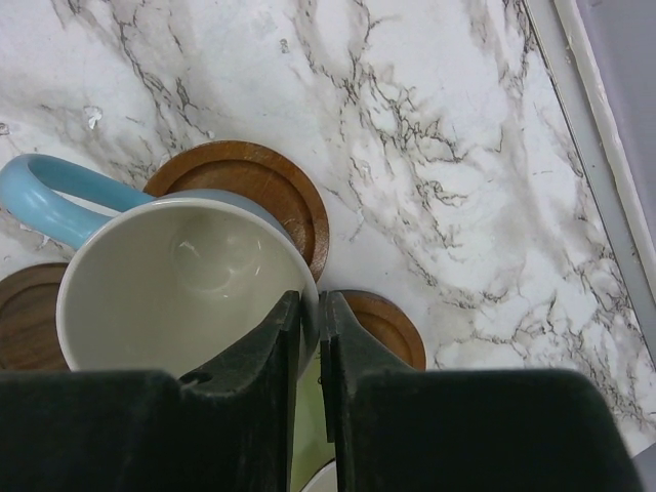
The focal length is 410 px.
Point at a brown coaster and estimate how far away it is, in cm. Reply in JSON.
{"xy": [257, 185], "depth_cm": 22.5}
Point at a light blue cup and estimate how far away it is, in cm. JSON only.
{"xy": [175, 288], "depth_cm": 18.7}
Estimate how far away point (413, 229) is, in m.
0.259
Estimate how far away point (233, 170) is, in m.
0.221
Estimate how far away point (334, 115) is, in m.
0.233
